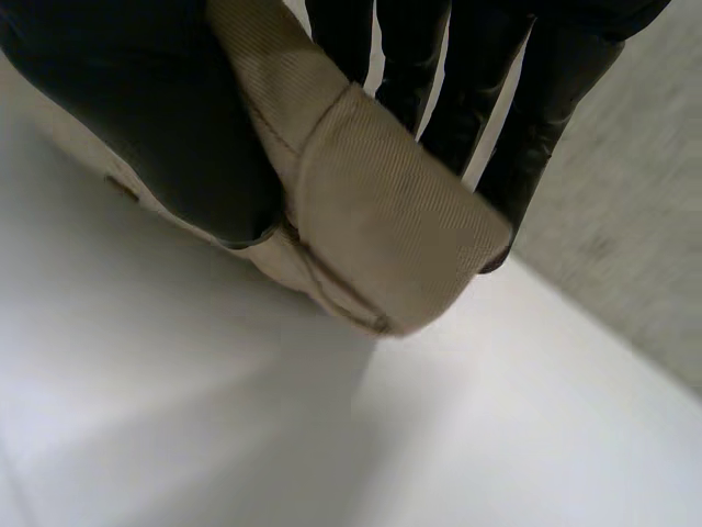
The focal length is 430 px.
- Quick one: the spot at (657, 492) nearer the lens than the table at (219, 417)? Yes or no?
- no
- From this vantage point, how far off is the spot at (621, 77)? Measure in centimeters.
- 47.4cm
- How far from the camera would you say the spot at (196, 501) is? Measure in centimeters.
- 15.1cm
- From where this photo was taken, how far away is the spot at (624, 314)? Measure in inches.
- 19.6in
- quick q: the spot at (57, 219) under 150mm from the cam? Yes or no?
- no
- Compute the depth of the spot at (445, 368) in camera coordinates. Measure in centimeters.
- 29.0cm
